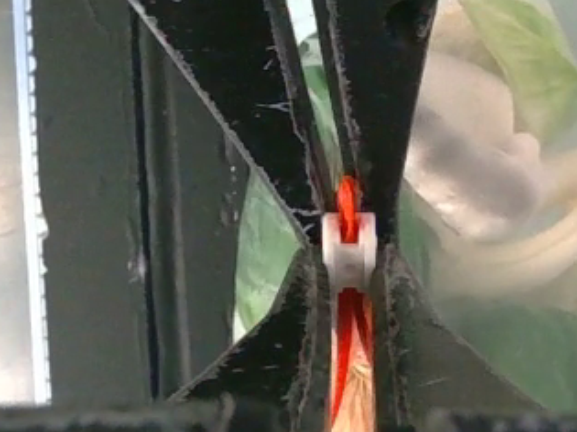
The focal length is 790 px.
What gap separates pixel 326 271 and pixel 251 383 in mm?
45

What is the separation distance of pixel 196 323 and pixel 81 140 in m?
0.115

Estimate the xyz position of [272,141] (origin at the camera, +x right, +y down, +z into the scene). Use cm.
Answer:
(-0.2, -1.2, 13.2)

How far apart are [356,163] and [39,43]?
33.8cm

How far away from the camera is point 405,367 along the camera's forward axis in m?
0.088

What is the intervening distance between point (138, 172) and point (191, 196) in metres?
0.031

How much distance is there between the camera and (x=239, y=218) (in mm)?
411

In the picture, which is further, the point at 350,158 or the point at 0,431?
the point at 350,158

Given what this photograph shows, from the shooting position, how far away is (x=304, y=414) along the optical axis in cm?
7.5

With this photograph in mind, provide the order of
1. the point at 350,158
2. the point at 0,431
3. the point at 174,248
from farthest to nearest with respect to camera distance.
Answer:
the point at 174,248, the point at 350,158, the point at 0,431

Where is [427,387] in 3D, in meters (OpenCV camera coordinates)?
(0.015, 0.018, 0.082)

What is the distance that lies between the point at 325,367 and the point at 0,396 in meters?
0.402

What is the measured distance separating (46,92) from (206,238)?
0.119 metres

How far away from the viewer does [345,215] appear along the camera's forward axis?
0.141 m

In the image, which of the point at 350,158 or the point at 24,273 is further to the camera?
the point at 24,273

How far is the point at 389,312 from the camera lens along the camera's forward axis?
10.7cm

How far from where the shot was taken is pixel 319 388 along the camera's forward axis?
0.085 metres

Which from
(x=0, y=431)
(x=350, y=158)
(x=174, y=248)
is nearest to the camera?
(x=0, y=431)

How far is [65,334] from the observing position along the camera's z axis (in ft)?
1.438

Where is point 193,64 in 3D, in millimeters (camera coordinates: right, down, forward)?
(-14, -23, 120)

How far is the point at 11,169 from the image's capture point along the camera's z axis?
0.442 metres

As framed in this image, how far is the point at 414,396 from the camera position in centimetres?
8.0

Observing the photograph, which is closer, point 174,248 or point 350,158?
point 350,158
